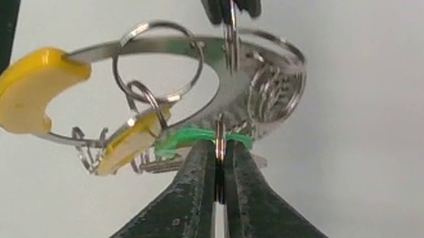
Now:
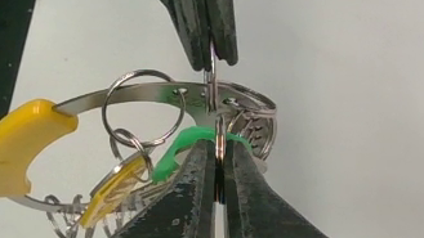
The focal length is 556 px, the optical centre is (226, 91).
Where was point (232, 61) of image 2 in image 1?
[255, 13]
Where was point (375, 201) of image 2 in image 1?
[391, 126]
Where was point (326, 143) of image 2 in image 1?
[343, 67]
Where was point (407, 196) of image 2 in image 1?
out of view
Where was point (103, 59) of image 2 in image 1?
out of view
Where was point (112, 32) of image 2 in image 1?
out of view
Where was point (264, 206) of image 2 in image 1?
on the gripper
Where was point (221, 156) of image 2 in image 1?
on the gripper
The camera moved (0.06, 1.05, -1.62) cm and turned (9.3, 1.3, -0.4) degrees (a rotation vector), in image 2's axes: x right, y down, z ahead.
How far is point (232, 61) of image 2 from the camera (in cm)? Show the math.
In image 1: (255, 13)
Lens distortion: small
Without the rotation = (255, 13) rotated by (-9.3, -1.3, 0.4) degrees = (242, 104)
Disparity in y = 104 - 61 = 43 px
Pixels from centre = 104 - 91 = 13 px
Depth = (focal length * move down - pixels from centre * move ahead) / disparity = (556 * 1.05 - 13 * (-1.62)) / 43 = (583.8 - (-21.06)) / 43 = 604.86 / 43 = 14.1 cm
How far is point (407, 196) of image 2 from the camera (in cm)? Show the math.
In image 1: out of view, so can't triangulate
Estimated depth ~ 48.2 cm
